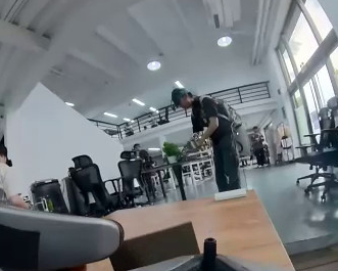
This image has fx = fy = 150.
Input: Say the depth of point (265, 46).
A: 8.5 ft B: 2.4 ft C: 4.5 ft D: 16.1 ft
Output: D
Input: Estimate the distance from the camera to point (133, 171).
A: 4.5 ft B: 9.3 ft C: 1.1 ft D: 2.2 ft
Output: B
Input: Guess how far point (327, 259) is from the lens.
A: 1.3 ft B: 2.8 ft
Output: A
Input: Let me know the depth of point (330, 137).
A: 4.1 ft B: 8.7 ft
Output: A
Input: what is distance of point (213, 40) to the camera
A: 18.6 ft B: 30.6 ft C: 11.3 ft D: 50.4 ft
Output: A
